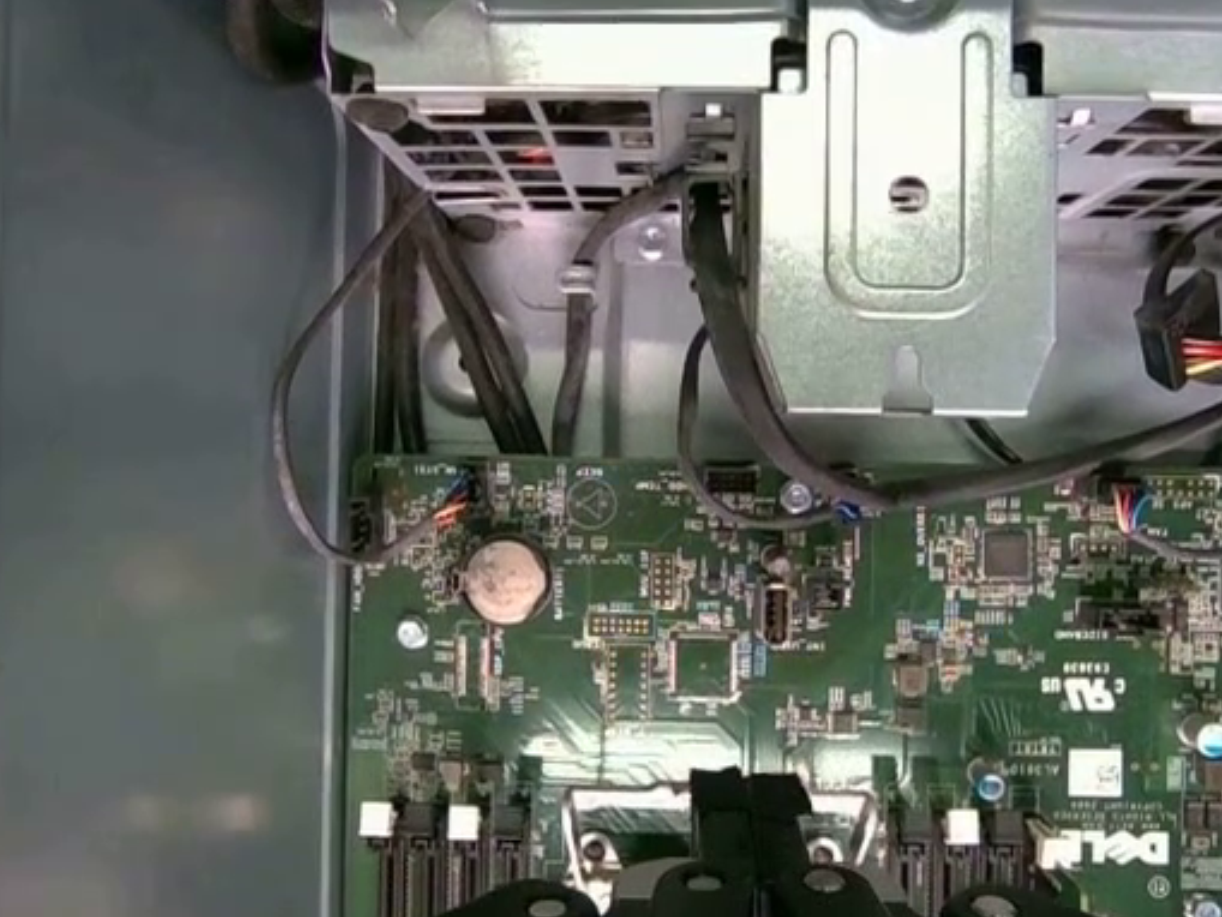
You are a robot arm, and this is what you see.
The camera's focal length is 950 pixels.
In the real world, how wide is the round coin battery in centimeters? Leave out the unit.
2.2

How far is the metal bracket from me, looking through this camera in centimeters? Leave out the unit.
15.4

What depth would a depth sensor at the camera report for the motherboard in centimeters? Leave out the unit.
23.3

